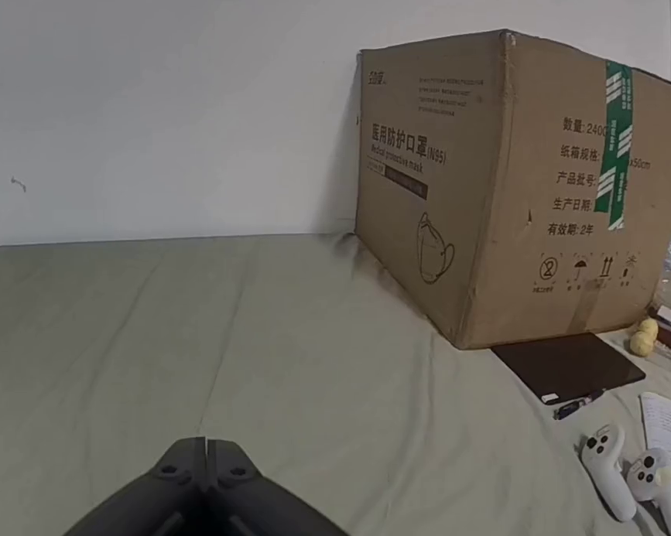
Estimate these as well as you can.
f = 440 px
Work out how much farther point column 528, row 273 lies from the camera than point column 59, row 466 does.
32.4 centimetres

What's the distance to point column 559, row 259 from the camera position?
71.0 centimetres

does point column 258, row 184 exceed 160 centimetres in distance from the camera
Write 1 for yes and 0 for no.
0

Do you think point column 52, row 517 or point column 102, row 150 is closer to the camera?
point column 52, row 517

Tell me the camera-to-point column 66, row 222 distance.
100.5 centimetres

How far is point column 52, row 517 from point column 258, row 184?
93.9 centimetres

